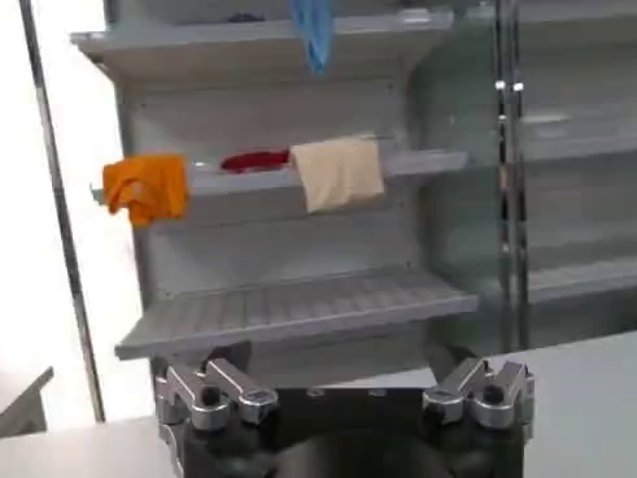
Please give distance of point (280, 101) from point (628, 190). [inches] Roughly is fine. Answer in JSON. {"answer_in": 50}
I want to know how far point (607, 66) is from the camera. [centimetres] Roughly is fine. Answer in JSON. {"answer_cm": 152}
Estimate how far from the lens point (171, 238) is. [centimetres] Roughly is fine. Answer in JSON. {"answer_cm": 133}
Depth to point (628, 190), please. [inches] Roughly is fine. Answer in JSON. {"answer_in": 61}
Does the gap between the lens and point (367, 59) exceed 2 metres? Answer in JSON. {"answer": false}
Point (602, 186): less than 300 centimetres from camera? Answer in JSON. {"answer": true}
